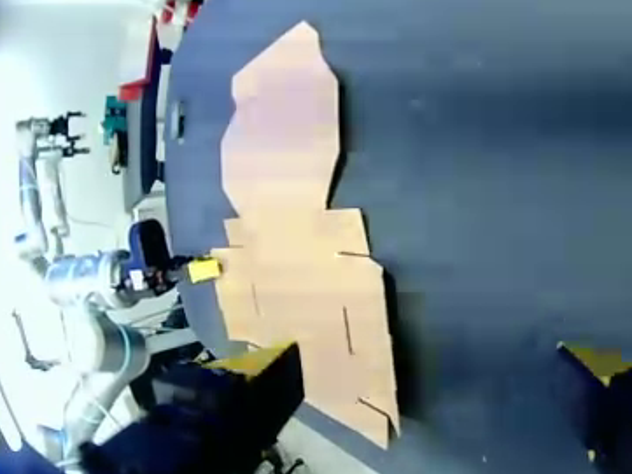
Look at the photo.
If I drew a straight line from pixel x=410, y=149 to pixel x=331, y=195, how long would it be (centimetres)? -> 9.4 centimetres.
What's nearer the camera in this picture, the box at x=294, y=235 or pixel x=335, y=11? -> Pixel x=335, y=11.
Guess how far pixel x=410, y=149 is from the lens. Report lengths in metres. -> 0.233 metres.
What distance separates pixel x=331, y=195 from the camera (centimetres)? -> 31.0 centimetres.
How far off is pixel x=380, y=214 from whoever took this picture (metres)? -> 0.265 metres.
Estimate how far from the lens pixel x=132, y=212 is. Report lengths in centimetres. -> 290.6 centimetres.
